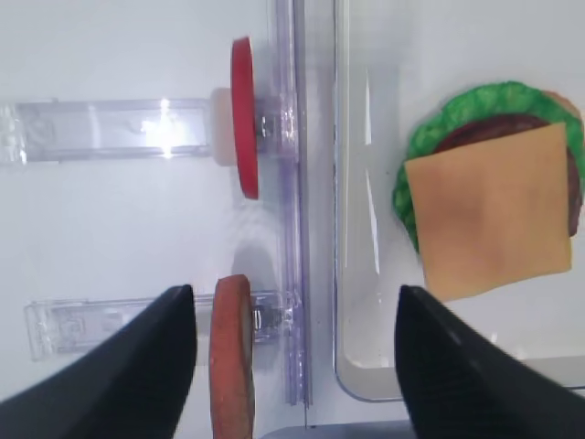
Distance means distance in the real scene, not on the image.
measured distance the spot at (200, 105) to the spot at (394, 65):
12.1 centimetres.
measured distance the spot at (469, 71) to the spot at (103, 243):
25.5 centimetres.
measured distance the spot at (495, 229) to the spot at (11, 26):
29.7 centimetres.
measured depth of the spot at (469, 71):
28.0 centimetres.
